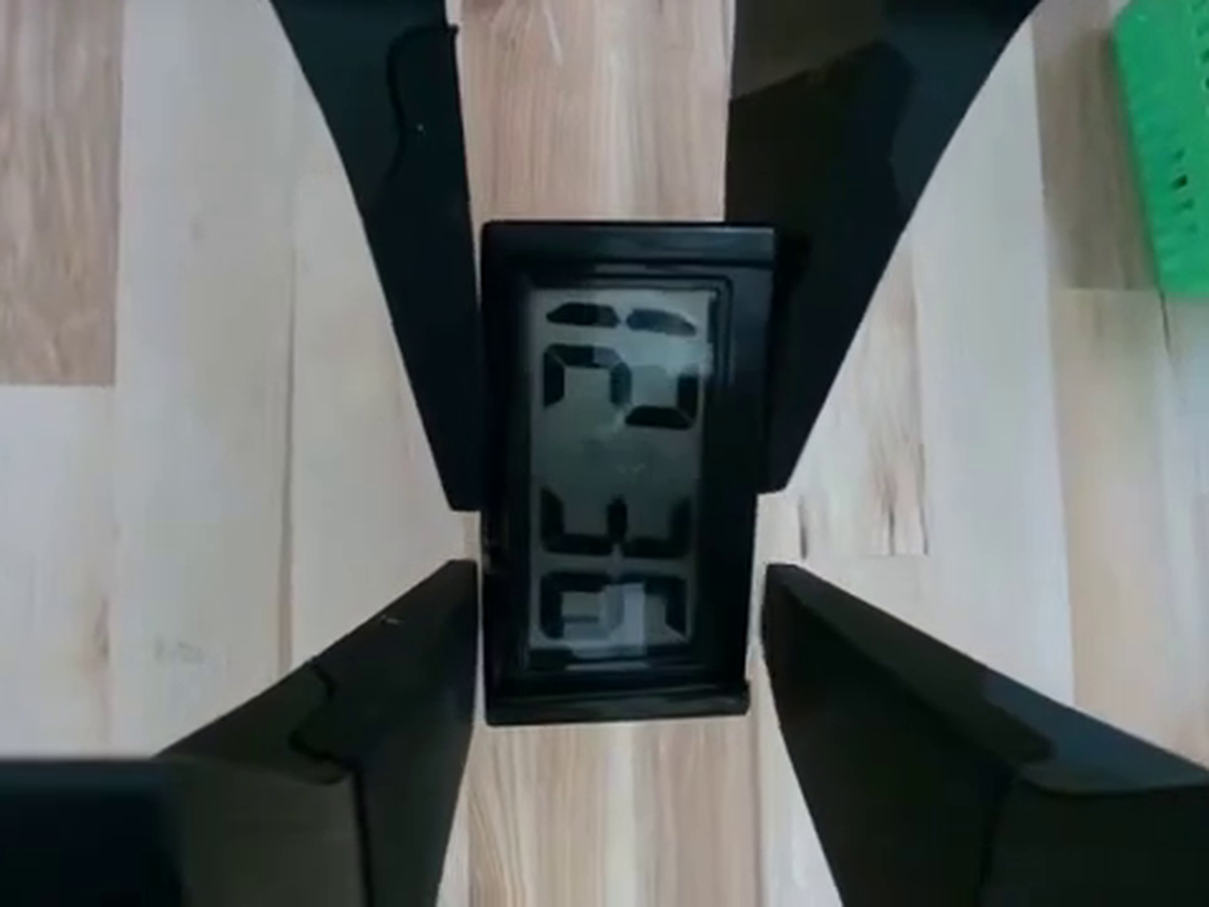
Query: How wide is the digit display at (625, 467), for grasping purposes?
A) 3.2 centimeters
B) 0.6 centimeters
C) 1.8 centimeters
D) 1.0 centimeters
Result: A)
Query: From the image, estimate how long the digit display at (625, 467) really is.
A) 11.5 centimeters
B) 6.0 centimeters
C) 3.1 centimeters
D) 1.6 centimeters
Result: B)
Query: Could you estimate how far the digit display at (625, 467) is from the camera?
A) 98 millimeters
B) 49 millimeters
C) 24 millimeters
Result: A)
